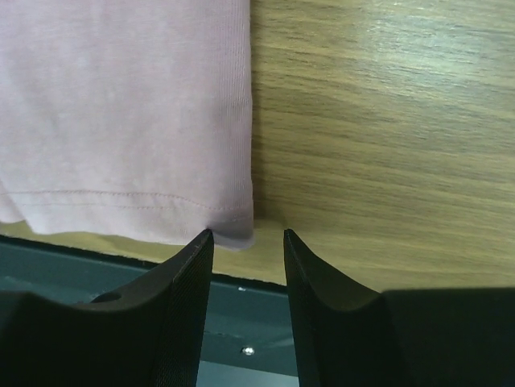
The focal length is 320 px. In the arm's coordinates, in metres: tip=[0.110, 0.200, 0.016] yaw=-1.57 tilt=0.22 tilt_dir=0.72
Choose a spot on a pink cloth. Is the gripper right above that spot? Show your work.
Pink cloth: at (125, 102)
Spot straight below the gripper: (247, 233)
Offset right in the image ≈ -0.044 m
Offset up in the image ≈ 0.062 m
Image right, in the arm's axes = (cos(yaw), sin(yaw)) = (cos(-1.57), sin(-1.57)) = (0.001, -1.000)
Image up, in the arm's axes = (-sin(yaw), cos(yaw)) = (1.000, 0.001)
Move = offset right × image right + offset up × image up = -0.044 × (0.001, -1.000) + 0.062 × (1.000, 0.001) = (0.062, 0.044) m
New position = tip + move = (0.110, 0.200) + (0.062, 0.044) = (0.172, 0.244) m
Length of the move = √(0.062² + 0.044²) = 0.076 m
Lined up (within 0.02 m)? 0.076 ≥ 0.02, so no
